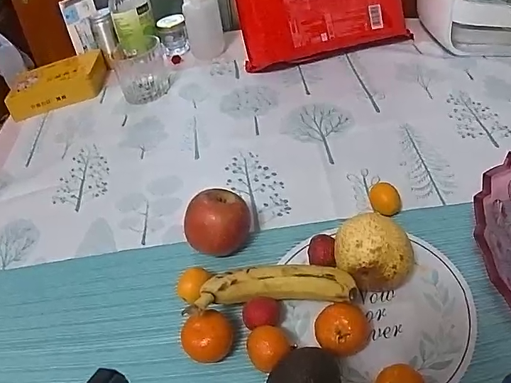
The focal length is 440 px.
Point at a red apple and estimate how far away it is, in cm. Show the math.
Pixel: (218, 222)
Edges: (183, 222), (253, 222)
Size in pixels = 253 − 183 = 70 px
Real size ≈ 6.8 cm
Depth = focal length × real size / size in pixels = 440 × 6.8 / 70 = 42.7 cm
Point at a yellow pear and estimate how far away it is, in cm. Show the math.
Pixel: (374, 250)
Edges: (344, 221), (403, 281)
Size in pixels = √((403 − 344)² + (281 − 221)²) = 84 px
Real size ≈ 7.3 cm
Depth = focal length × real size / size in pixels = 440 × 7.3 / 84 = 38.2 cm
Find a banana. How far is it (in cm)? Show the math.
Pixel: (284, 282)
Edges: (199, 289), (354, 281)
Size in pixels = √((354 − 199)² + (289 − 281)²) = 155 px
Real size ≈ 13.1 cm
Depth = focal length × real size / size in pixels = 440 × 13.1 / 155 = 37.2 cm
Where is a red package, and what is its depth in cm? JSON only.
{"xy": [319, 15], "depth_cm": 60.7}
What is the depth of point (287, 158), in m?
0.524
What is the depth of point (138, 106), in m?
0.618
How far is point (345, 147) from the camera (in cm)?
53.2
